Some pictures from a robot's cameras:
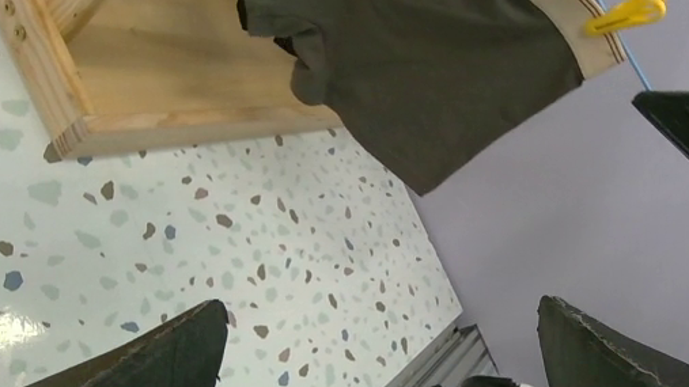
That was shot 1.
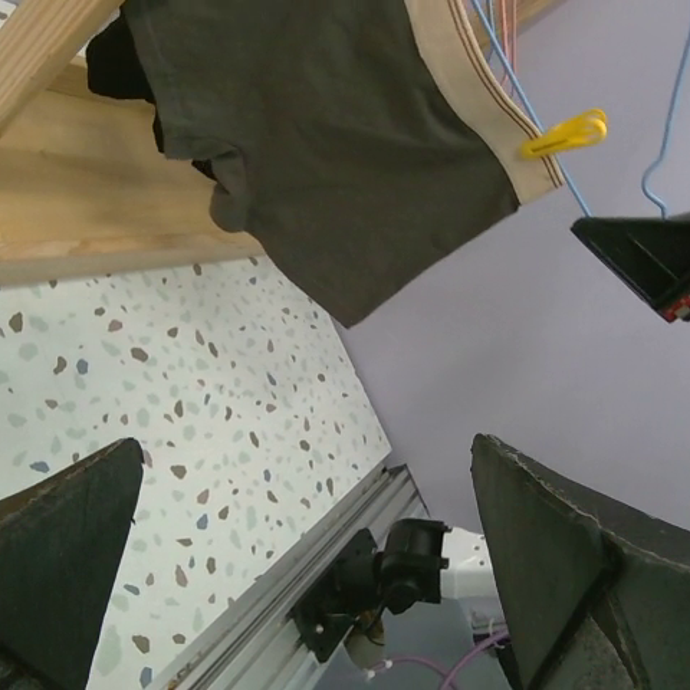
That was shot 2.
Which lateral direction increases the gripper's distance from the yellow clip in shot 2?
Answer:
left
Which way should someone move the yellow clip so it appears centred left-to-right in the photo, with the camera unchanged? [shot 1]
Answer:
left
